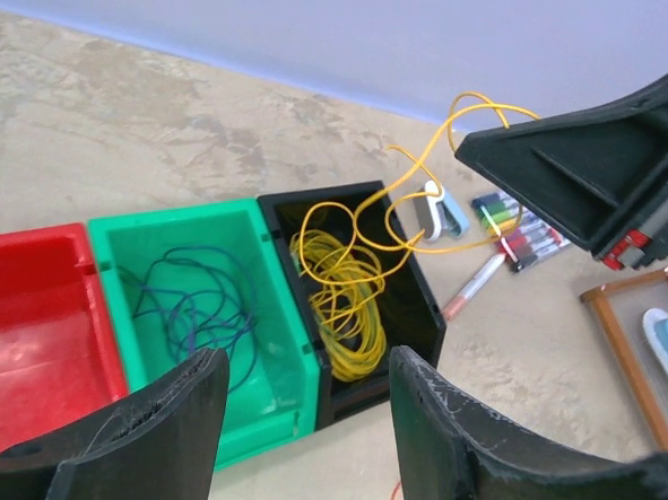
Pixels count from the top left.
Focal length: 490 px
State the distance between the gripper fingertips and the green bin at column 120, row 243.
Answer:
0.238 metres
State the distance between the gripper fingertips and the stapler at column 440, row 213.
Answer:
0.409 metres
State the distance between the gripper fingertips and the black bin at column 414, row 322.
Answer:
0.283 metres
